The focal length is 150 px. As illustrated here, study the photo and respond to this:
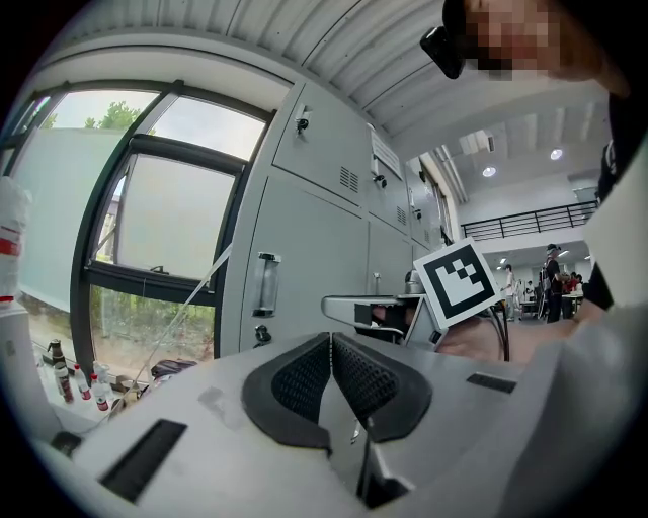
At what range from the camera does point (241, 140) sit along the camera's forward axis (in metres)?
0.911

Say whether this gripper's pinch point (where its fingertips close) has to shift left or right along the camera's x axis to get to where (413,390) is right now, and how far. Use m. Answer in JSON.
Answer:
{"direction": "right", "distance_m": 0.025}

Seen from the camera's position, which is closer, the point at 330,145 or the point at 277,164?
the point at 277,164

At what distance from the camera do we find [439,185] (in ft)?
15.018

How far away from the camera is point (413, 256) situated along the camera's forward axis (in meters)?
0.586

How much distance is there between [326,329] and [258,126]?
5.100 feet

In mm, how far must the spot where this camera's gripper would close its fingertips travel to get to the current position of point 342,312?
66

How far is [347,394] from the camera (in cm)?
7.9

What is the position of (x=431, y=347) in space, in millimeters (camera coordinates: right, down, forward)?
(89, 75, 103)

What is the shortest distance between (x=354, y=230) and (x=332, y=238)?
3.15 inches

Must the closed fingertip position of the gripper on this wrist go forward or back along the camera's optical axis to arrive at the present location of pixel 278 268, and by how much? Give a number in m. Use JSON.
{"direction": "forward", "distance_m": 0.152}

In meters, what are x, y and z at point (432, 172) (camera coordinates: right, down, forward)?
(3.549, -2.880, 4.102)

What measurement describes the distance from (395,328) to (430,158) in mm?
5497

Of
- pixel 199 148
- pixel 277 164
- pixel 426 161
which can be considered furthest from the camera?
pixel 426 161

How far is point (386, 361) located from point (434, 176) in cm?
628.2

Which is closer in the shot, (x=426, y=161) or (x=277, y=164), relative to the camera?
(x=277, y=164)

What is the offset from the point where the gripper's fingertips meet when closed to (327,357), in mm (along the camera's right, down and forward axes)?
(-7, 16, -14)

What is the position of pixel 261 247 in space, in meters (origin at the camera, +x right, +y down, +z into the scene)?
(-0.109, -0.019, 0.247)

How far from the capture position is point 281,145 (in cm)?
28.3

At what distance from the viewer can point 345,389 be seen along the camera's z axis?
81 millimetres

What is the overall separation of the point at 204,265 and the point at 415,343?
1.036 meters

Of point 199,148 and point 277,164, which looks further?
point 199,148

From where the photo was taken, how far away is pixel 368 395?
6.3cm

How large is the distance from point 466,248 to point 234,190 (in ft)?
3.641

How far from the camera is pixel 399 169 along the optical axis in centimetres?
61.6

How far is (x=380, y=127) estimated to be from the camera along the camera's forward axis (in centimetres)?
135.3

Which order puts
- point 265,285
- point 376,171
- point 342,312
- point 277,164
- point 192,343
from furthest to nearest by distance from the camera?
point 192,343
point 376,171
point 277,164
point 265,285
point 342,312
